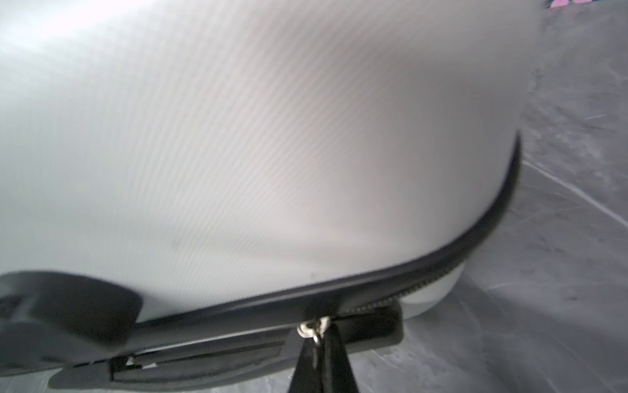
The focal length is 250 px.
<question>Estimate how far from the lens the point at (207, 371) is.</question>
<answer>12.8 cm</answer>
<question>How far off is the point at (612, 282) from whoever took this picture?</question>
<answer>13.7 cm</answer>
<question>Does the point at (126, 383) sit beyond the 10 cm mark from the camera? Yes or no?</question>
<answer>yes</answer>
<question>Which has the larger depth value, the point at (232, 308) or the point at (544, 357)?</question>
<answer>the point at (544, 357)</answer>
<question>How far away does the point at (590, 265) sit from the point where this was shot?</question>
<answer>14.5 cm</answer>
<question>how far the point at (126, 383) from the point at (544, 357)</question>
<answer>23.3 cm</answer>
